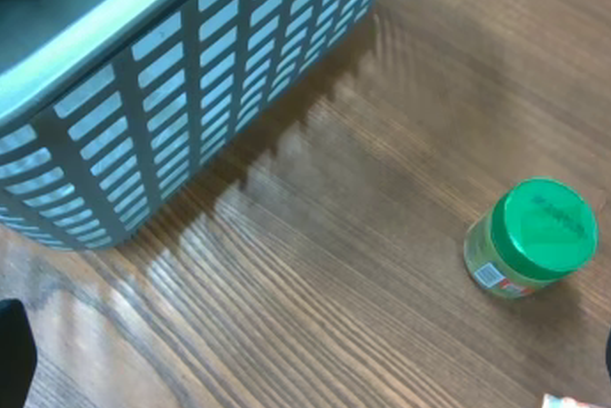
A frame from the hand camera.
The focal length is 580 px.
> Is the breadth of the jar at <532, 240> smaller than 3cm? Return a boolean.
False
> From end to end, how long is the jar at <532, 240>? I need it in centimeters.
Along its longest axis, the jar at <532, 240> measures 9.5cm.
